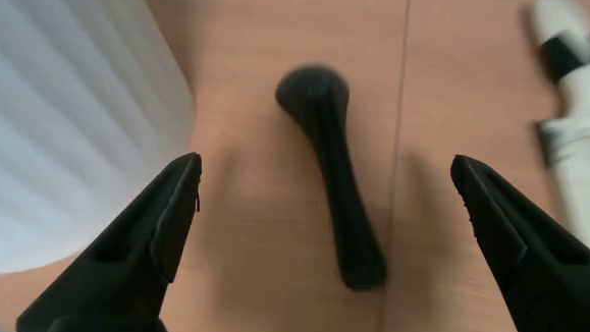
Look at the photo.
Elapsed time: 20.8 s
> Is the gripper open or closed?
The gripper is open, with its two fingers apart.
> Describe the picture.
Two black gripper fingers are spread above a brown surface where a slim black object with a rounded end lies, with a ridged white object on the left and a blurry white and black item on the right.
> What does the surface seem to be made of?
Wood, or something wood-like
> Compute the depth of the black spoon seen at column 330, row 172 in camera coordinates.
The distance between the camera and the black spoon seen at column 330, row 172 comes out to 16.5 cm.
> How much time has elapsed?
The elapsed time is 20.8 s.
